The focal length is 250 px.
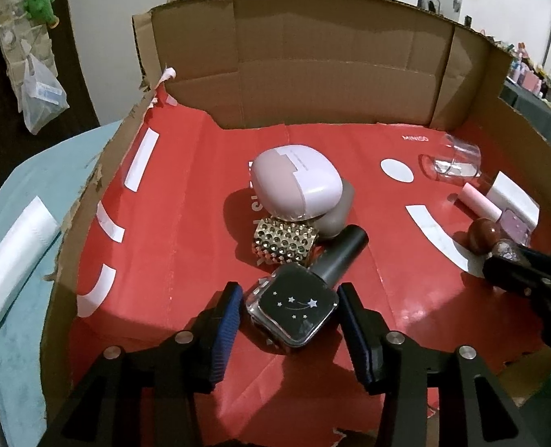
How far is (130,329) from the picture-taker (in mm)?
94

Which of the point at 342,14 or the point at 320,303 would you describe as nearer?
the point at 320,303

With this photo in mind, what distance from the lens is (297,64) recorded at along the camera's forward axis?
18.8 centimetres

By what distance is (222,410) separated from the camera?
90 millimetres

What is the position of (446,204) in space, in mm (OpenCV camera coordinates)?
(139, -16, 171)

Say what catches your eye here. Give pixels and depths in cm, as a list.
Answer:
- black nail-polish bottle [294, 315]: 9.8 cm
- studded gold cuff [284, 244]: 12.6 cm
- lilac case [294, 185]: 11.9 cm
- cardboard box [298, 67]: 19.1 cm
- grey pebble-shaped case [335, 213]: 13.9 cm

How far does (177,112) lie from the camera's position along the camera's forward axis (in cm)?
19.1

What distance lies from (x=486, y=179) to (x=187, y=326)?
0.978 feet

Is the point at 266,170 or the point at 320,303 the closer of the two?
the point at 320,303

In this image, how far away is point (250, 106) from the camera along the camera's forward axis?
0.22m

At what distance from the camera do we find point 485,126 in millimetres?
205

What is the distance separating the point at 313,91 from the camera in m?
0.21

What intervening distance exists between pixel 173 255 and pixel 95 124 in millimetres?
1510

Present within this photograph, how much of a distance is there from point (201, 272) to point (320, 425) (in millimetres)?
100

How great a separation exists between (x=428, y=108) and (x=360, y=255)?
0.683 ft

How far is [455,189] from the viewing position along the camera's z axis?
0.18 metres

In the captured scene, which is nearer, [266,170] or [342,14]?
[266,170]

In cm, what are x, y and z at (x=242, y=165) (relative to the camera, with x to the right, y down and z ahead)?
(-2.7, -4.6, 19.7)
